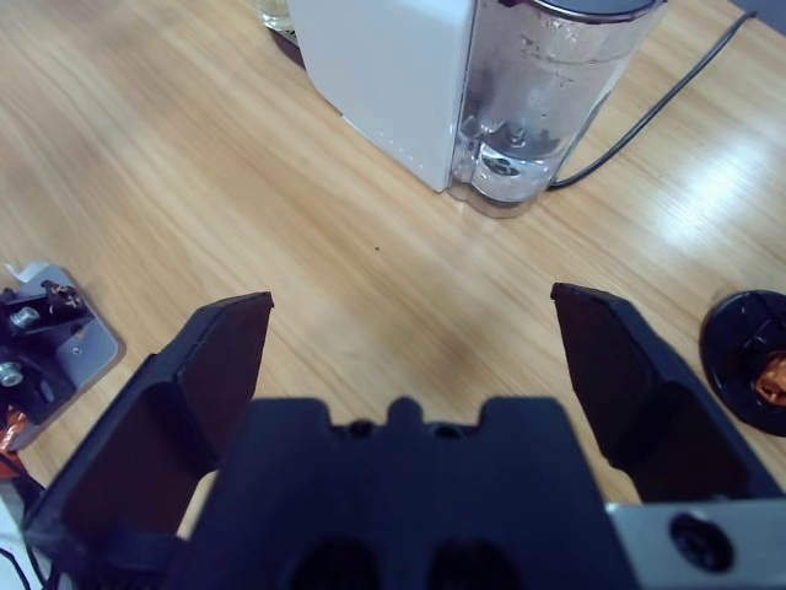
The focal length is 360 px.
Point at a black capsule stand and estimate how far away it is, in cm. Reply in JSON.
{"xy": [747, 361], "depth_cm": 26.2}
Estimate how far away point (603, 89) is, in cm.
19.9
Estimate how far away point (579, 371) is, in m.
0.10
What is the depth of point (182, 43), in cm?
38.0
